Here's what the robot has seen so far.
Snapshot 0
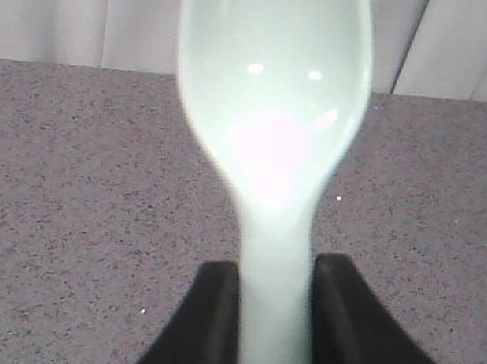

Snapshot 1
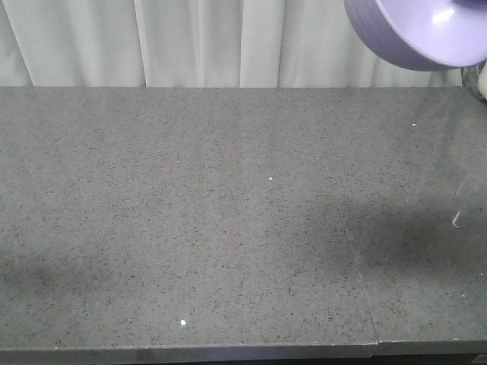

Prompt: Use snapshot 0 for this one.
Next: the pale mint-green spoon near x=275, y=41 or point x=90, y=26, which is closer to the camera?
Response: the pale mint-green spoon near x=275, y=41

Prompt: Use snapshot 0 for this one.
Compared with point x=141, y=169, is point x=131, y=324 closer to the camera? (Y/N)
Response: Y

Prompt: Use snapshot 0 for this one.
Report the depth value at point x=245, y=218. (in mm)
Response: 120 millimetres

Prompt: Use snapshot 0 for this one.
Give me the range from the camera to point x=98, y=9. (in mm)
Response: 666 millimetres

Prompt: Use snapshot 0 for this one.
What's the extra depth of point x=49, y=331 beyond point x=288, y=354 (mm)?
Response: 365 millimetres

